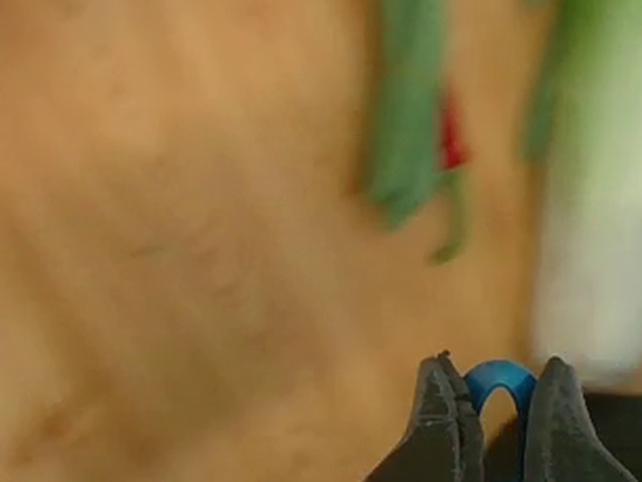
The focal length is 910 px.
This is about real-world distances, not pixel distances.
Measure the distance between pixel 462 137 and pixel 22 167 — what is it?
0.218 m

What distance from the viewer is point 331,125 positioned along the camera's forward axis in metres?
0.455

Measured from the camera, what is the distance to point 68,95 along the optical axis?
39.8 centimetres

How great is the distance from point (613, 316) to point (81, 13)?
0.940ft

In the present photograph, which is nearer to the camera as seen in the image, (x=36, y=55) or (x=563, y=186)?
(x=36, y=55)

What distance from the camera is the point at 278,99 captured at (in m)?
0.442

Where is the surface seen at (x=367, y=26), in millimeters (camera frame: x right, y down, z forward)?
(25, -107, 465)

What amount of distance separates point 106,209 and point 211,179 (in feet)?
0.156

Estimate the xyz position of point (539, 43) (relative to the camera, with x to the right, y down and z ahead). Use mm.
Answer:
(127, -115, 519)

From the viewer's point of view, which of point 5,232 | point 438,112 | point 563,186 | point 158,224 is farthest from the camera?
point 563,186

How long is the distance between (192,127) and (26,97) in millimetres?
67

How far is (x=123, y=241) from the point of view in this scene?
408 mm

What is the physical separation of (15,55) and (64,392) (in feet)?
0.442

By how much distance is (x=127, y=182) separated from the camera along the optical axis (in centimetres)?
40.9

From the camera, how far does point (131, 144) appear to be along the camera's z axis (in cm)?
41.0

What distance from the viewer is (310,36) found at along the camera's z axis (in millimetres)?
451

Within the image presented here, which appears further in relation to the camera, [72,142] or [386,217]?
[386,217]

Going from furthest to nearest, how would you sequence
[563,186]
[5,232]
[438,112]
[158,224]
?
[563,186] > [438,112] > [158,224] > [5,232]

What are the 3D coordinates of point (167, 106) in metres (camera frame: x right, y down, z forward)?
(-0.063, -0.058, 0.418)

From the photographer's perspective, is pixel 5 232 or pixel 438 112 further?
pixel 438 112

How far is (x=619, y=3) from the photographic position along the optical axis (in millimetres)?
467

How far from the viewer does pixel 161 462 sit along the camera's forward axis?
16.29 inches

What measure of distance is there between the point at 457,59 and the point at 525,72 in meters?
0.048
